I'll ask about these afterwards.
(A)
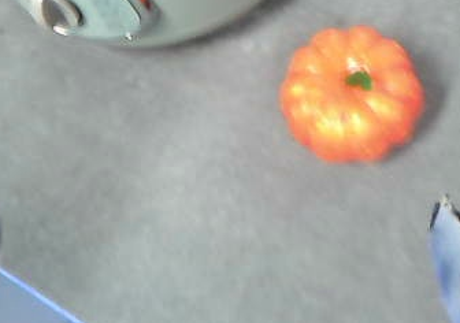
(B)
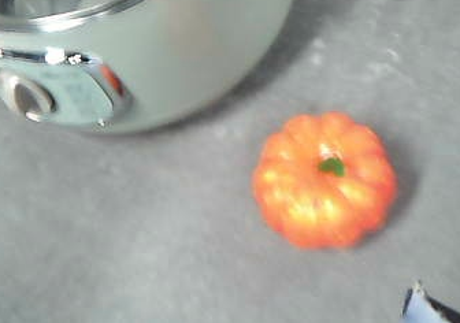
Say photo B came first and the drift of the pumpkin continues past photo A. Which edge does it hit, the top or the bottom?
The top.
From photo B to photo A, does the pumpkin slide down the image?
No.
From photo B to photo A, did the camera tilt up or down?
Down.
